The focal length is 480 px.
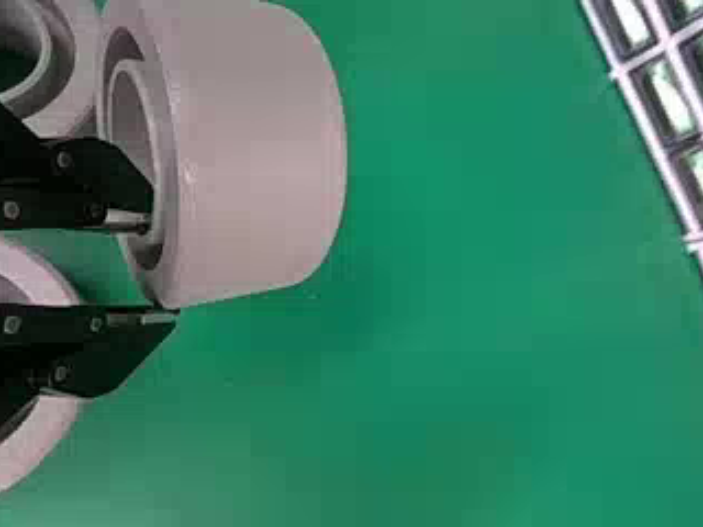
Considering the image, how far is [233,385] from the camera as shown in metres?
0.24

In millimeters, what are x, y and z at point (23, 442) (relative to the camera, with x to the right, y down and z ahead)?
(-114, 63, 167)

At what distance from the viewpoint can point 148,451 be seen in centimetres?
22.3

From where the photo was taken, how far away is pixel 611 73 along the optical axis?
16.10 inches

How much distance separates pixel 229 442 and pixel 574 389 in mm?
239

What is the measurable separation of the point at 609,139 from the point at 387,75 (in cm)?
21.1

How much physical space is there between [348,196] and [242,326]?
0.328 feet

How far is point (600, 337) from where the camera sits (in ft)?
1.15

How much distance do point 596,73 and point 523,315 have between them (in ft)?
0.77

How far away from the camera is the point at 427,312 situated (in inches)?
11.64

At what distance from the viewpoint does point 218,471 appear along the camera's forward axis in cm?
23.3

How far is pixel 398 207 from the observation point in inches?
11.89

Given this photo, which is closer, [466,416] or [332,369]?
[332,369]

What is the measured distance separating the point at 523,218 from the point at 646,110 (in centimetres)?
17.1

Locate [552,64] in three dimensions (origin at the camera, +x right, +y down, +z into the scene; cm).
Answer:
(16.5, -16.3, 38.4)

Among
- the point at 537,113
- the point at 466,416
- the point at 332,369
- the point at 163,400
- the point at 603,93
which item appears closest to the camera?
the point at 163,400

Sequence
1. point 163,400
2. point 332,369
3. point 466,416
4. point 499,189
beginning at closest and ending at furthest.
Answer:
point 163,400 < point 332,369 < point 466,416 < point 499,189

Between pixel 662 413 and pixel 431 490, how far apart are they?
21.9 centimetres

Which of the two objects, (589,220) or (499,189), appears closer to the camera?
(499,189)

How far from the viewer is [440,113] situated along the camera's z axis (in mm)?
330

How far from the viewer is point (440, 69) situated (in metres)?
0.34

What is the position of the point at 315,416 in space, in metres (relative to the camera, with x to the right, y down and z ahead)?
(-0.019, 0.082, 0.256)

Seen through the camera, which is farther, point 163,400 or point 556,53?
point 556,53
